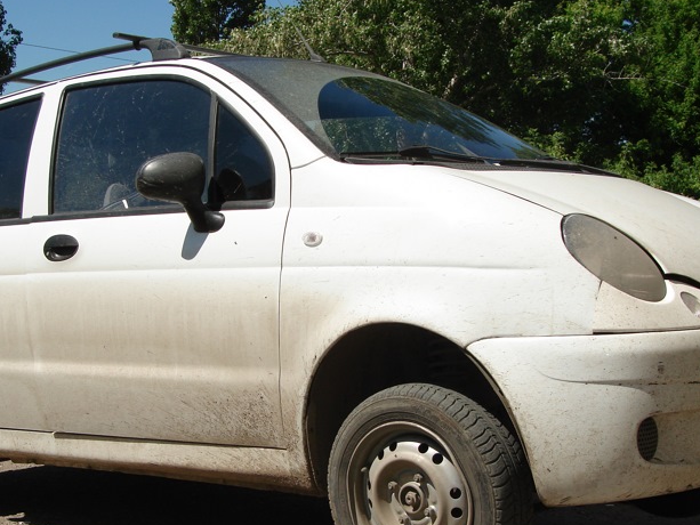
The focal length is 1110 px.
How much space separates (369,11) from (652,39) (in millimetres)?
15576

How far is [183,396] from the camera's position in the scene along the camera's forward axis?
380 cm

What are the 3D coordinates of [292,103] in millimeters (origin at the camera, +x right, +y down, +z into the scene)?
(-199, -553, 3879)

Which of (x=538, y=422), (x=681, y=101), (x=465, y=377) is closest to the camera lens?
(x=538, y=422)

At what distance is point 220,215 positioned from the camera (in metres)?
3.76

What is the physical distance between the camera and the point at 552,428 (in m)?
2.95

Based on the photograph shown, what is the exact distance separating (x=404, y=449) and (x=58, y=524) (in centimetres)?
222

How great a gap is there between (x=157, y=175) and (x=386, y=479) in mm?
1250

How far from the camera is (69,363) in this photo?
163 inches

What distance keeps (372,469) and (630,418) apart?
2.64 ft

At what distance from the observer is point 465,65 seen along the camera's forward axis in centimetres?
2473

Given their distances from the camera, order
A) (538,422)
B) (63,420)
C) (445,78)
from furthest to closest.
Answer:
(445,78)
(63,420)
(538,422)

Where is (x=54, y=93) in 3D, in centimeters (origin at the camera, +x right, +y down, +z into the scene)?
(-124, -71, 464)

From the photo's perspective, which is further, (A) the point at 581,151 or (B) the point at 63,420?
(A) the point at 581,151

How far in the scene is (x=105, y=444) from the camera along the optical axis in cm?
411

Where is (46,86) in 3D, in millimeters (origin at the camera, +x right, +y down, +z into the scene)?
(-1301, -755, 4741)

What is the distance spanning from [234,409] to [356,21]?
22.8 meters

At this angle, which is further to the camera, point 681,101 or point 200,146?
point 681,101

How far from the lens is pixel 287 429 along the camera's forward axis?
354 cm

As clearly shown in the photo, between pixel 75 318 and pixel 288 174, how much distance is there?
1.06 m

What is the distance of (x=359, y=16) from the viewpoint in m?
25.6

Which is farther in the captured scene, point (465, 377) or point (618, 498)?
point (465, 377)

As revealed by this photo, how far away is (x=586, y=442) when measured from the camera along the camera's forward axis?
2.93 m
